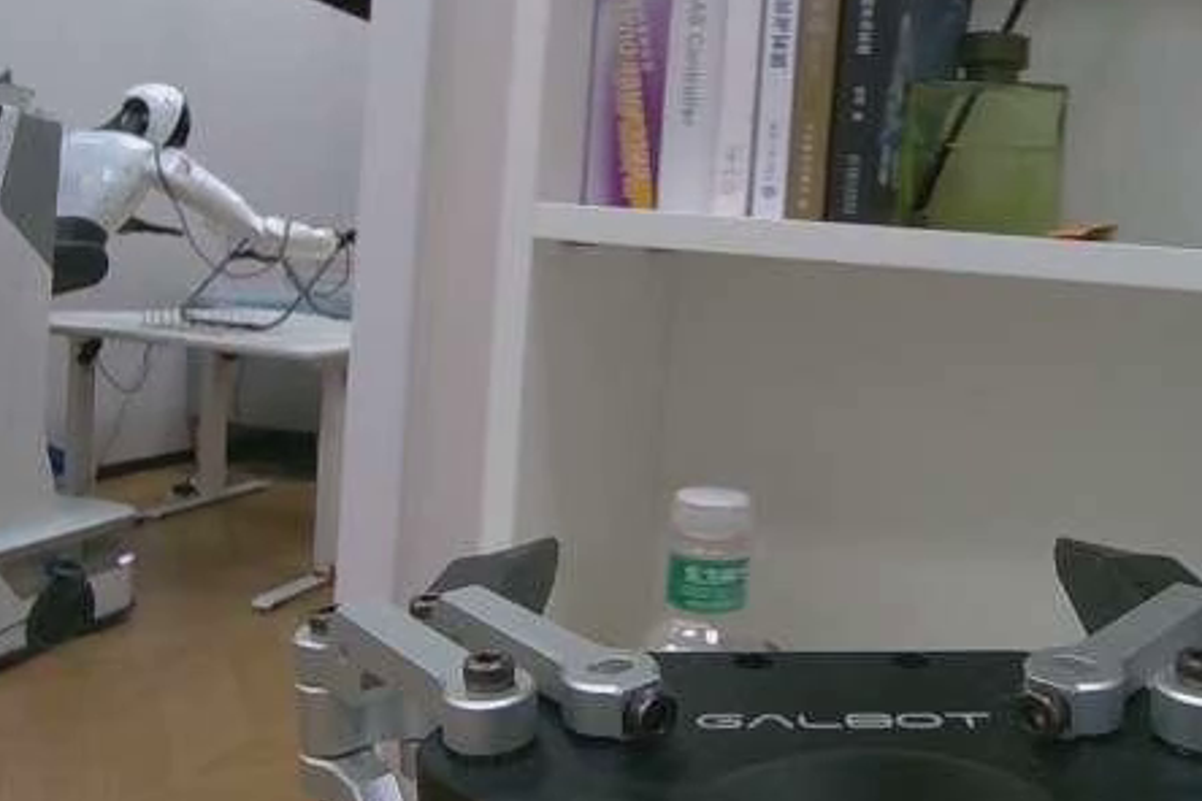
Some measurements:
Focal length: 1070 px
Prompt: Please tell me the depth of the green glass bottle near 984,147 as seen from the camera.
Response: roughly 593 mm

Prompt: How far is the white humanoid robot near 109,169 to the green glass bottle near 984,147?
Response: roughly 2723 mm

